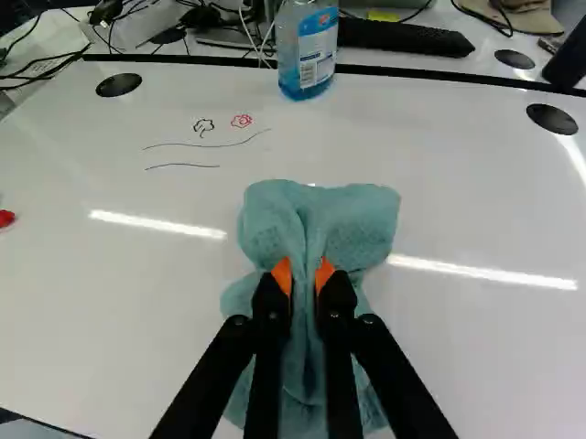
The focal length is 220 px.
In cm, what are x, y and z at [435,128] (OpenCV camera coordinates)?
(22.5, -16.6, 36.1)

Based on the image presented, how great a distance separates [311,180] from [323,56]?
229 mm

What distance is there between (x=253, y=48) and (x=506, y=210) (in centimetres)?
57.6

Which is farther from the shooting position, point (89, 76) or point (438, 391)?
point (89, 76)

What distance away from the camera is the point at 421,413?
80mm

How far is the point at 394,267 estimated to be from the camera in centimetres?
24.0

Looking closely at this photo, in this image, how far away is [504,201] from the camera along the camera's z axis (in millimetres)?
284

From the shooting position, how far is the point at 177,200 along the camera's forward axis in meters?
0.288

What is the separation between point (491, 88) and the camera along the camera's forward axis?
0.424 metres

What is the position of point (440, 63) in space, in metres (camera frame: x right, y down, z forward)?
(0.305, -0.359, 0.466)

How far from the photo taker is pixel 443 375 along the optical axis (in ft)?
0.617

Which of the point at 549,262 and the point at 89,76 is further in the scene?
the point at 89,76

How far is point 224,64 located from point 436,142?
47.6 centimetres

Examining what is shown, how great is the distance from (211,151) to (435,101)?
408mm

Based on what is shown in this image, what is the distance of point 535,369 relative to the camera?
0.618 feet

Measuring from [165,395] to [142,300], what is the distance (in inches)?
3.64

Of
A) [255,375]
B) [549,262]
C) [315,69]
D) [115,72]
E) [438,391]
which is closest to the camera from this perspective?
[255,375]

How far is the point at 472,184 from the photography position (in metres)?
0.300

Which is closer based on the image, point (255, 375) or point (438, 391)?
point (255, 375)

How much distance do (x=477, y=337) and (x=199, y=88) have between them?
57.2cm

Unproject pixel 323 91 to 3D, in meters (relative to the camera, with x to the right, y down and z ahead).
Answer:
(0.043, -0.262, 0.416)

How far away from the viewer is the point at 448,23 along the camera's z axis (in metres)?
0.581

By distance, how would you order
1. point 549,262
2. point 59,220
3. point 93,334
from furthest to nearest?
1. point 59,220
2. point 549,262
3. point 93,334
